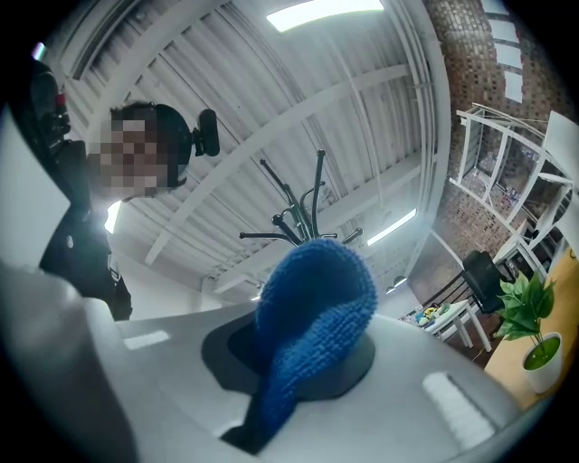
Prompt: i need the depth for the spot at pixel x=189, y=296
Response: Approximately 214 centimetres

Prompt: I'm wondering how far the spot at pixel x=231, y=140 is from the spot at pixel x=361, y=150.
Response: Approximately 149 centimetres

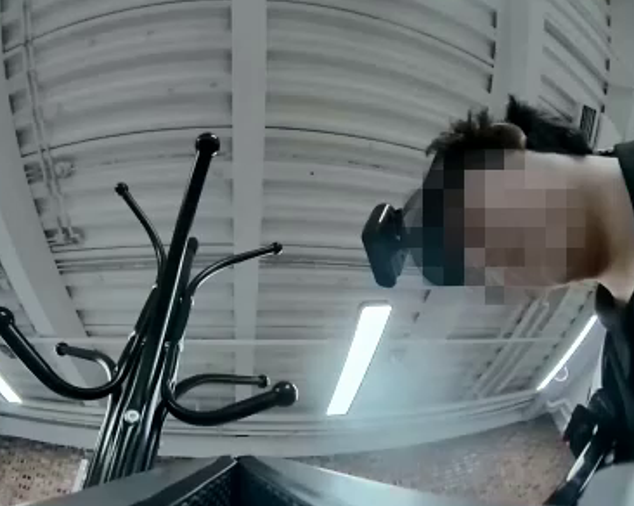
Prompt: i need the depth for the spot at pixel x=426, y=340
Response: Approximately 225 centimetres

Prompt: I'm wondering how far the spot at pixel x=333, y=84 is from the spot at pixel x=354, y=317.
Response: Approximately 152 centimetres

